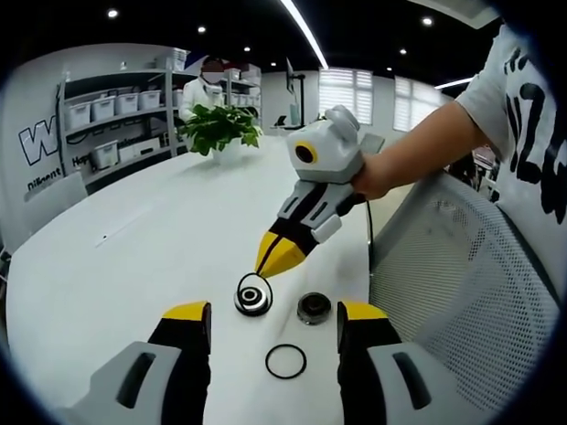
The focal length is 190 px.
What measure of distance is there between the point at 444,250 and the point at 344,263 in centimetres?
16.9

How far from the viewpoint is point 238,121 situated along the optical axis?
78.2cm

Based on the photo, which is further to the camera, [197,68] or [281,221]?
[197,68]

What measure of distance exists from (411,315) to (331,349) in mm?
110

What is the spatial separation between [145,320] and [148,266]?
0.120 metres

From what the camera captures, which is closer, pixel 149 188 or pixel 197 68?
pixel 149 188

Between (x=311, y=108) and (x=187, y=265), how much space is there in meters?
5.701

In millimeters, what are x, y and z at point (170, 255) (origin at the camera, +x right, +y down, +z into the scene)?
(-211, 80, 312)

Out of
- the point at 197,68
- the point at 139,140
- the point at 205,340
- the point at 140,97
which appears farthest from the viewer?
the point at 197,68

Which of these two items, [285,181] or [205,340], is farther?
[285,181]

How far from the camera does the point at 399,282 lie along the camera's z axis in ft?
0.781

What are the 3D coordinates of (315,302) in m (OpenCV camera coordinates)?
(0.040, 0.112, 0.219)

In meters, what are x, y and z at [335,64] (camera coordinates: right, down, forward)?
(1.465, -4.180, 4.137)

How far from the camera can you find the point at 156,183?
684mm

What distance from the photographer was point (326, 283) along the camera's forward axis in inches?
10.63

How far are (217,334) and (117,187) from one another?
91.4 cm

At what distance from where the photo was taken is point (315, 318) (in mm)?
202

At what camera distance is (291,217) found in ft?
0.714

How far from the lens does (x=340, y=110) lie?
17.8cm

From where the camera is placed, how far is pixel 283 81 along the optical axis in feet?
15.362

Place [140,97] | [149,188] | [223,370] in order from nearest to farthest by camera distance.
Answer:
[223,370]
[149,188]
[140,97]

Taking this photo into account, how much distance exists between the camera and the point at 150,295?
22.5 centimetres

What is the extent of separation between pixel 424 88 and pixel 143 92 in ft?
20.374
